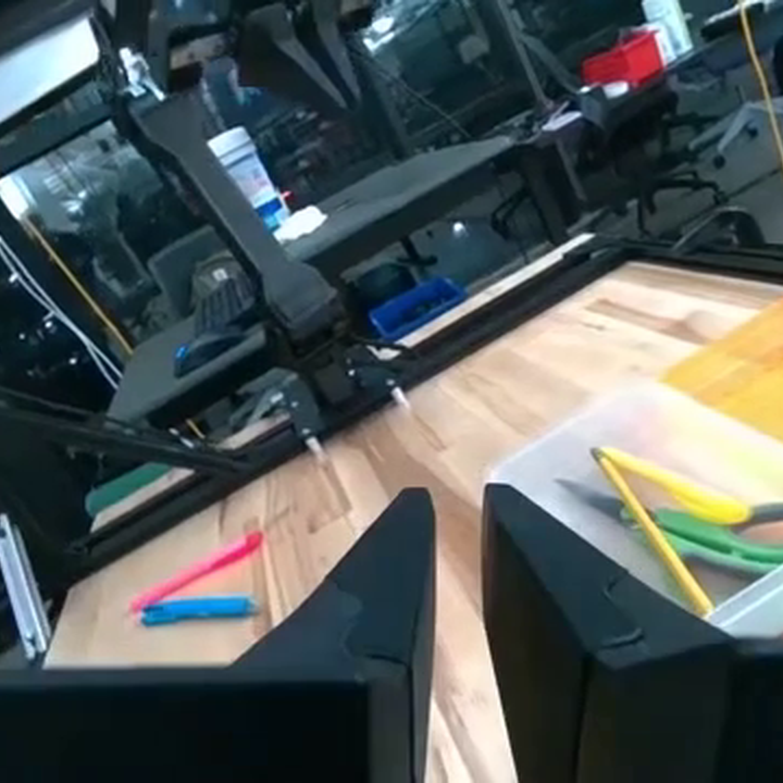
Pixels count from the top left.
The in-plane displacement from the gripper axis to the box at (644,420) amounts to 17 cm to the right and 13 cm down.
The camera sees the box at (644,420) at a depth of 48 cm.
